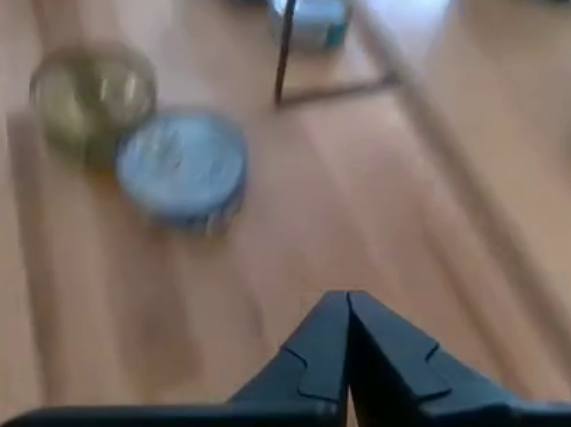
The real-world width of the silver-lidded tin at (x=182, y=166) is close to 8 centimeters.
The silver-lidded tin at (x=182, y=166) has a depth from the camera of 30 centimeters.
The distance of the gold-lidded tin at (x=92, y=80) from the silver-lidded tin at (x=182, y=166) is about 9 centimeters.
